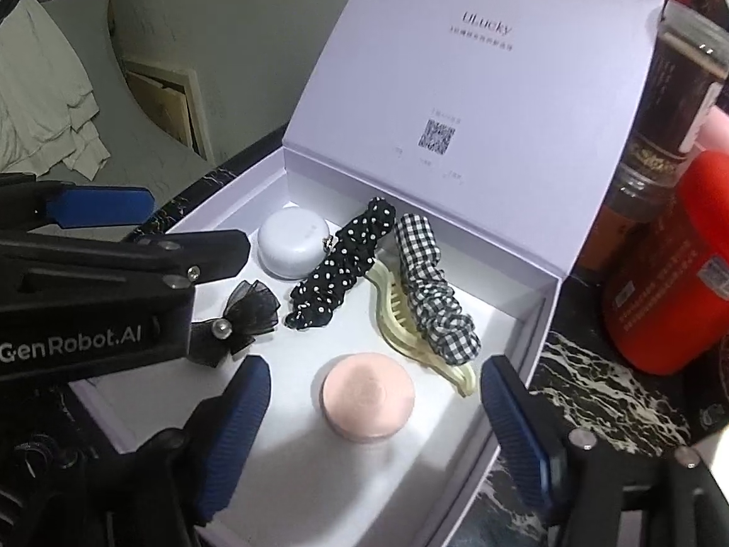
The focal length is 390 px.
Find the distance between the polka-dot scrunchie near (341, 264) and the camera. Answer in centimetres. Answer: ~24.4 cm
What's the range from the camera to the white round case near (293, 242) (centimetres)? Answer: ~24.6 cm
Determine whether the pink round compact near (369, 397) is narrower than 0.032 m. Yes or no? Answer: no
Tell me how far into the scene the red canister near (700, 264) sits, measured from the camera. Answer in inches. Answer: ~6.6 in
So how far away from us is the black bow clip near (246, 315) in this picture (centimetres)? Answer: ~20.7 cm
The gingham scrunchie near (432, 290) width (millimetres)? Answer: ~25 mm
